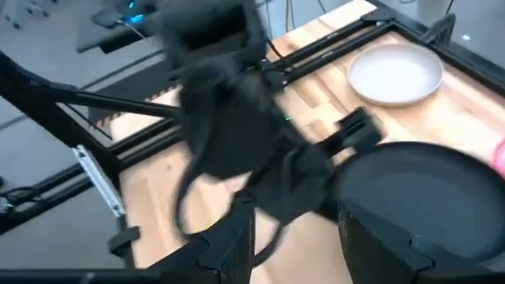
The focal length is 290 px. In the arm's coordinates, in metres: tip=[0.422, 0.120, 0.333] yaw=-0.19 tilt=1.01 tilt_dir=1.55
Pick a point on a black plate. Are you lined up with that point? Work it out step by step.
Black plate: pixel (427, 198)
Spot straight below the gripper: below the image
Offset right in the image ≈ 0.110 m
Offset up in the image ≈ 0.107 m
Image right, in the arm's axes = (cos(yaw), sin(yaw)) = (cos(-0.19), sin(-0.19)) = (0.982, -0.189)
Image up, in the arm's axes = (-sin(yaw), cos(yaw)) = (0.189, 0.982)
Move = offset right × image right + offset up × image up = 0.110 × (0.982, -0.189) + 0.107 × (0.189, 0.982) = (0.128, 0.084) m
New position = tip + move = (0.422, 0.120) + (0.128, 0.084) = (0.550, 0.204) m
Distance to move = √(0.128² + 0.084²) = 0.153 m
Lined up (within 0.02 m)? 0.153 ≥ 0.02, so no
